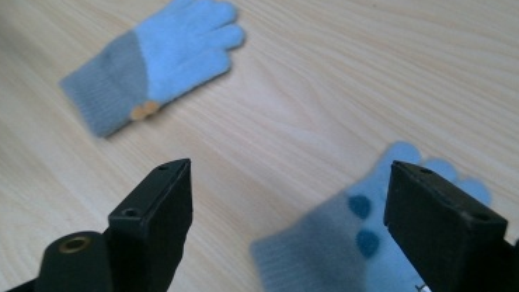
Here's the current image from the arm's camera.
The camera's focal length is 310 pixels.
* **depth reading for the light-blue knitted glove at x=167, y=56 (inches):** 8.6
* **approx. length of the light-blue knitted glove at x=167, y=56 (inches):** 5.3
